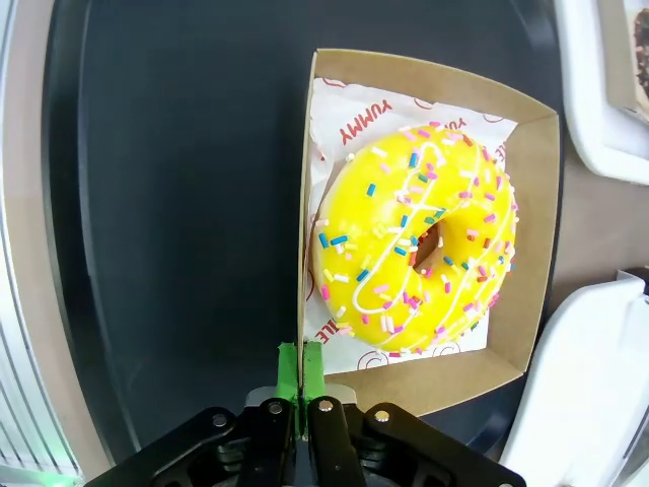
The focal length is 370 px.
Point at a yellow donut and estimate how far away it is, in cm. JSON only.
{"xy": [422, 178], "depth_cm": 10.6}
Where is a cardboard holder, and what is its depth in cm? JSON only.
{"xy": [424, 386], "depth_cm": 15.8}
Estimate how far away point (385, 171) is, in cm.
10.6
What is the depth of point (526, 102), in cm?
13.0
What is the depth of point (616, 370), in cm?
27.1
